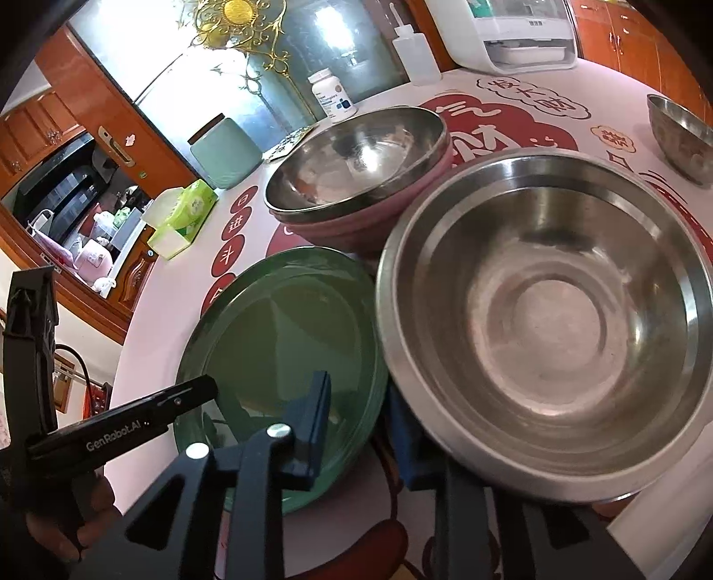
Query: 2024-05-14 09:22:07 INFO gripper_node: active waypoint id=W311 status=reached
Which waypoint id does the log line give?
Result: The log line gives waypoint id W311.
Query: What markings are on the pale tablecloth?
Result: It has red printed designs, including Chinese characters inside red ovals.
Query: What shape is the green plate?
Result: Round
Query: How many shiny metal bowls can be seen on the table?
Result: Three
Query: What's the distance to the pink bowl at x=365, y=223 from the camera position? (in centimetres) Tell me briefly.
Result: The pink bowl at x=365, y=223 lies at roughly 12.5 cm from the camera.
